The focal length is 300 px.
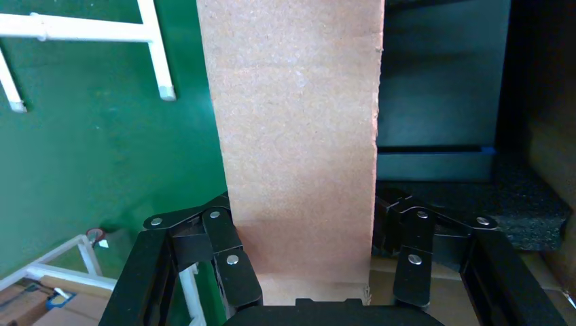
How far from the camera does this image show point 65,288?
4.108 feet

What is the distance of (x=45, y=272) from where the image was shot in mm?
1317

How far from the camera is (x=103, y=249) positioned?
1.93 meters
